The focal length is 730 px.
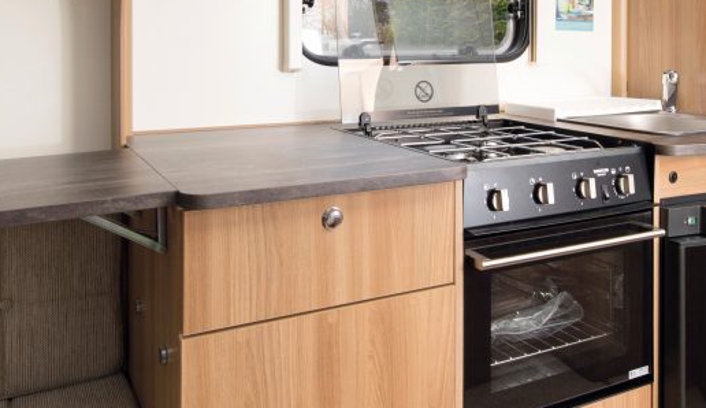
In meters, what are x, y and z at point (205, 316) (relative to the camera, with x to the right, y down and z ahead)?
(-0.25, 0.19, 1.25)

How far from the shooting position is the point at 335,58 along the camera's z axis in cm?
213

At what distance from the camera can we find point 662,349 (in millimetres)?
1754

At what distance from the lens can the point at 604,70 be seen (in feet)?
8.43

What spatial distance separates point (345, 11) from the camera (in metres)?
2.00

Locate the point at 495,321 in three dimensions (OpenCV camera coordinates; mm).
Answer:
(313, 255, 1584)

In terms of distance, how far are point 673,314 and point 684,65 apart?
1025 millimetres

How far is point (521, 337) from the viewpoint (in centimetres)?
163

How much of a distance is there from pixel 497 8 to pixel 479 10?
26 cm

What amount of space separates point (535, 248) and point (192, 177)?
28.2 inches

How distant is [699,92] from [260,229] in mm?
1716

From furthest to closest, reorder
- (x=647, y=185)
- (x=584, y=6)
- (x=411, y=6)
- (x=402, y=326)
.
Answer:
(x=584, y=6) → (x=411, y=6) → (x=647, y=185) → (x=402, y=326)

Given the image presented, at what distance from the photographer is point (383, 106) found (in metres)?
2.01

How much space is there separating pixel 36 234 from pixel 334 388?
0.78 metres

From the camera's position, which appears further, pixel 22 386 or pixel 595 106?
pixel 595 106

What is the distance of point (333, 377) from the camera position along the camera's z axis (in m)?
1.37

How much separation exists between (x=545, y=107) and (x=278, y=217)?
3.71ft

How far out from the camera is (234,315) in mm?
1270

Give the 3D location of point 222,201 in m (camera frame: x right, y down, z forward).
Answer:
(-0.21, 0.00, 1.19)

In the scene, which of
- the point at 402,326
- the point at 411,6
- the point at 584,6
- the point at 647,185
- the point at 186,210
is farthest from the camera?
the point at 584,6

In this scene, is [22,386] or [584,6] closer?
[22,386]

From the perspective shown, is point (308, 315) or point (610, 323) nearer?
point (308, 315)

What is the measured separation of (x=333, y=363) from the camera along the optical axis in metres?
1.36
